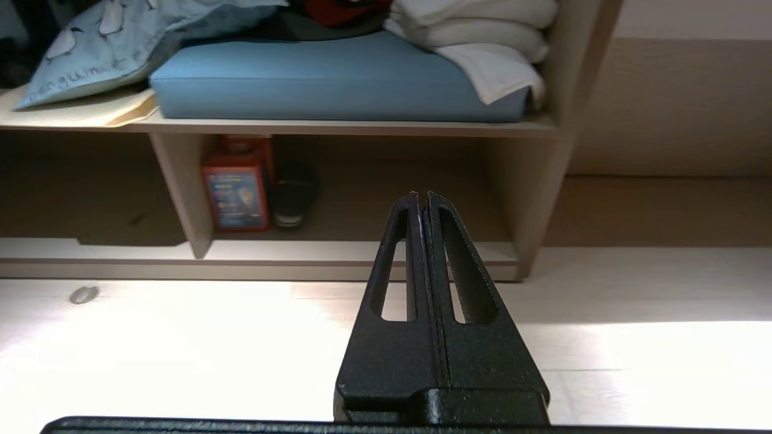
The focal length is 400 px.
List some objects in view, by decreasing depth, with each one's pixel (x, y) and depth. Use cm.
- wooden shelf unit: [504, 180], 108.4 cm
- small metal disc: [82, 295], 95.2 cm
- red box: [237, 181], 94.8 cm
- white folded blanket: [526, 39], 80.2 cm
- blue penguin pillow: [113, 44], 78.7 cm
- blue foam cushion: [381, 76], 73.4 cm
- white folded blanket: [496, 72], 72.8 cm

